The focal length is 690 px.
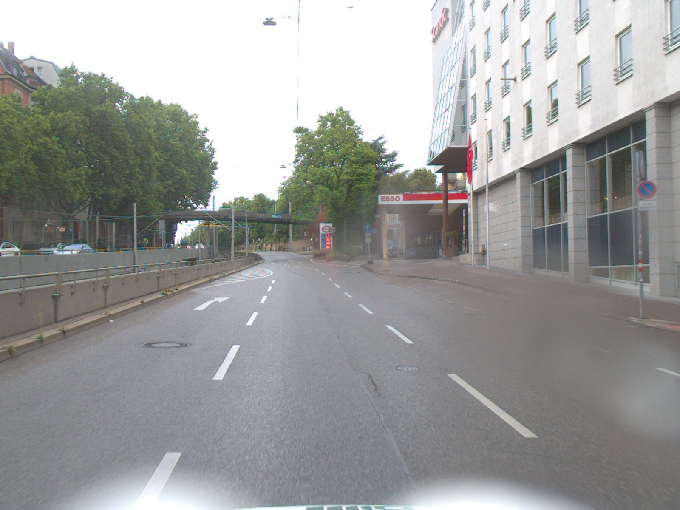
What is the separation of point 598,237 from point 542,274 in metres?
5.08

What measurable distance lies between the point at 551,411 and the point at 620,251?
66.5ft

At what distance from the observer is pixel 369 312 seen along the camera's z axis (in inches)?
703

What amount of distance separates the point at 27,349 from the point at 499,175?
31440 millimetres

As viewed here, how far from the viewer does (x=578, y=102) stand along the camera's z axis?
1078 inches

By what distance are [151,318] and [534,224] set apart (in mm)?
23788

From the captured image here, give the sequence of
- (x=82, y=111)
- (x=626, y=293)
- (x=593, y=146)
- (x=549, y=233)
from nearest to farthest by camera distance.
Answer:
1. (x=626, y=293)
2. (x=593, y=146)
3. (x=549, y=233)
4. (x=82, y=111)

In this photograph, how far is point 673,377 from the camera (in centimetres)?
878

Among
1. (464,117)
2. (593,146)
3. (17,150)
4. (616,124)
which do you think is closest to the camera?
(616,124)

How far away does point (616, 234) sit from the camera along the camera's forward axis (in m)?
25.6

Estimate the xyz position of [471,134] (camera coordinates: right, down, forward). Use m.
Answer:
(7.81, -6.83, 41.06)

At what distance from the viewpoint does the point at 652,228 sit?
72.1ft

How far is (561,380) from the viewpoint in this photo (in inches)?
339

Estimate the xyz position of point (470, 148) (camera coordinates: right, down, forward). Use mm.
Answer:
(7768, -6020, 41000)

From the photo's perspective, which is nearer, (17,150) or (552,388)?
(552,388)

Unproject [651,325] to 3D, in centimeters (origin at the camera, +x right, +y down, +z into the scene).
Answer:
(654, 141, 1456)

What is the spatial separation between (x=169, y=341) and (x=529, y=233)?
2590 cm

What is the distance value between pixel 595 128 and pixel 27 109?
59951 millimetres

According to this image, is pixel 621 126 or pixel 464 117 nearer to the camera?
pixel 621 126

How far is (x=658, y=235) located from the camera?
70.9 ft

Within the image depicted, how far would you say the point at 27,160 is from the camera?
5848 centimetres

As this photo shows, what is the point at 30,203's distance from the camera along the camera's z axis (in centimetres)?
6716

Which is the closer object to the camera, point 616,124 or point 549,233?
point 616,124
